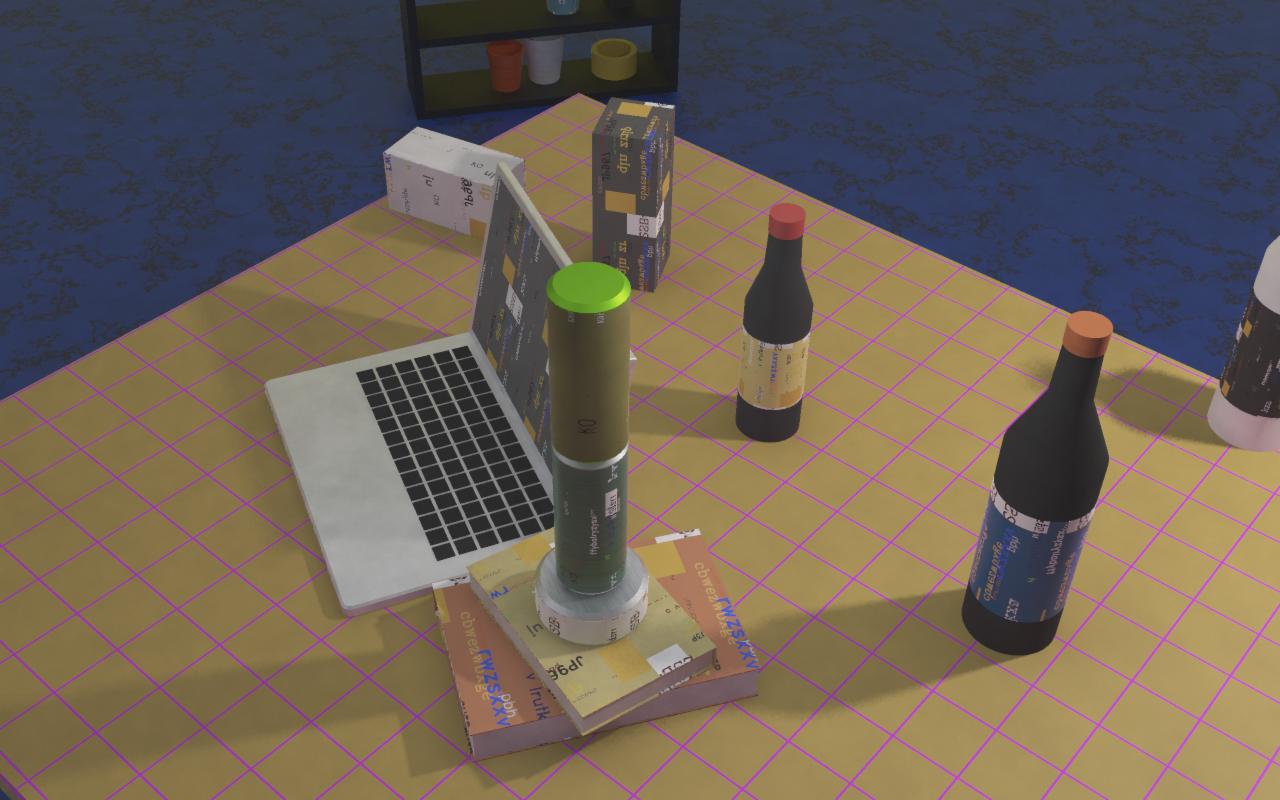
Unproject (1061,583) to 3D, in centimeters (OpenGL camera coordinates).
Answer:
(31.9, -13.9, -109.1)

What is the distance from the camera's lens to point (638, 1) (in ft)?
9.790

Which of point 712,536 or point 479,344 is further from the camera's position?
point 479,344

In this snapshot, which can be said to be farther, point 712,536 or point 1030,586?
point 712,536

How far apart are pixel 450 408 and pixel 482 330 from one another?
0.094 meters

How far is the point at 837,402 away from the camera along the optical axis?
1369 millimetres

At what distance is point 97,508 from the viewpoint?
124.6 cm

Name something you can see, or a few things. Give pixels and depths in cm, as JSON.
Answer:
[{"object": "box", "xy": [445, 179], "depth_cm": 153.9}]

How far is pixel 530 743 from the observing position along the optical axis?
3.485 feet

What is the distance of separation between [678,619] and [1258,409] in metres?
0.589

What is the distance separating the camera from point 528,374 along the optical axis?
128.8 cm

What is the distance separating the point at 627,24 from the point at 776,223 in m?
1.847

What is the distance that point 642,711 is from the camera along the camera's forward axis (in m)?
1.077

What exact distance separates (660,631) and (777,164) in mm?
1888

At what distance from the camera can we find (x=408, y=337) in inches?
56.46

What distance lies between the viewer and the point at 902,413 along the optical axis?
1358 mm

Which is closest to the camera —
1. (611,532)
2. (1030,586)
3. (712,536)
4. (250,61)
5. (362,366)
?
(611,532)

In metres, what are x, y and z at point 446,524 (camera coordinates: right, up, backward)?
(-0.164, -0.106, -1.222)
